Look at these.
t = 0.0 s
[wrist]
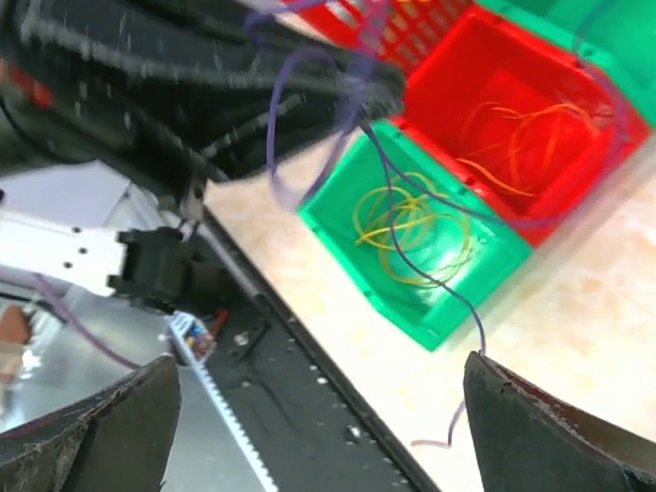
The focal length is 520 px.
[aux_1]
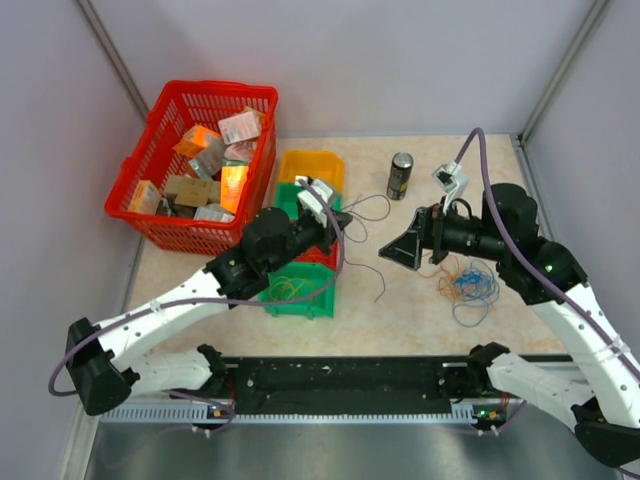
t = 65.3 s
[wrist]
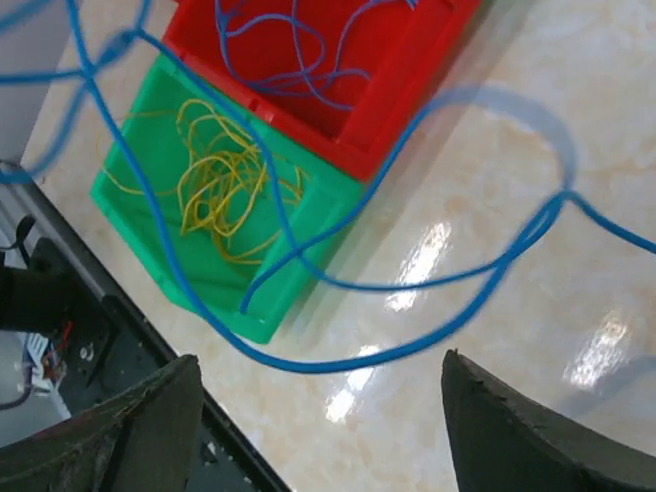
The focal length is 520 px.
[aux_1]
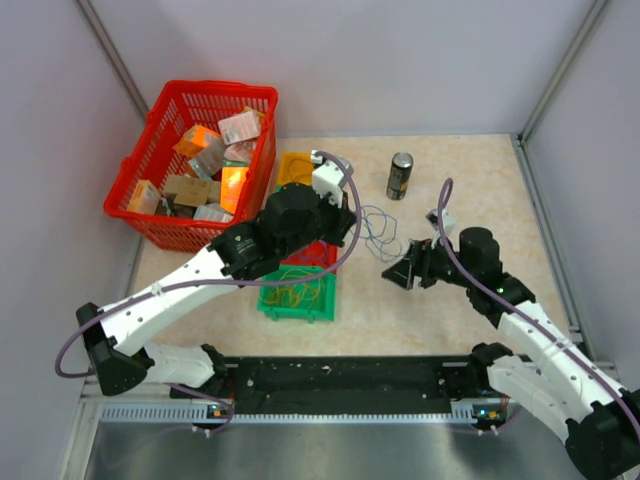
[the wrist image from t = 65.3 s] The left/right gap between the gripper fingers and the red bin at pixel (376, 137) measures 1.1 inches to the right.
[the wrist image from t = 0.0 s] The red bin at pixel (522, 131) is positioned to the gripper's right.
